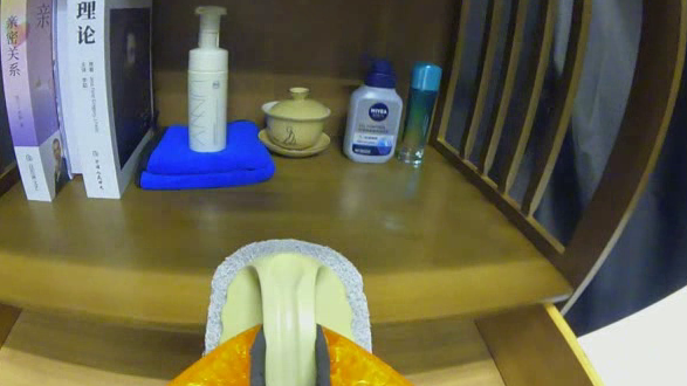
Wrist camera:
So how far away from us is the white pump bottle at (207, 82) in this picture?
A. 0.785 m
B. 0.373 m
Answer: B. 0.373 m
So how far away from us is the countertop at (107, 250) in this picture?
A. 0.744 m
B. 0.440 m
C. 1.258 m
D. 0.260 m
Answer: D. 0.260 m
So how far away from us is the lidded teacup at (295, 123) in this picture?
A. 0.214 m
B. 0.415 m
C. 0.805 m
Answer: B. 0.415 m
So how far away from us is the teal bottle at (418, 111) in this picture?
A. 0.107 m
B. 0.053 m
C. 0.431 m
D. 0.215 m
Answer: C. 0.431 m
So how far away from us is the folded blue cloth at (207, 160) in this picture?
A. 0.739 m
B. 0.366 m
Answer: B. 0.366 m
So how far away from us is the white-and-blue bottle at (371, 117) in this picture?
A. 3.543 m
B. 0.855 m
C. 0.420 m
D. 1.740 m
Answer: C. 0.420 m
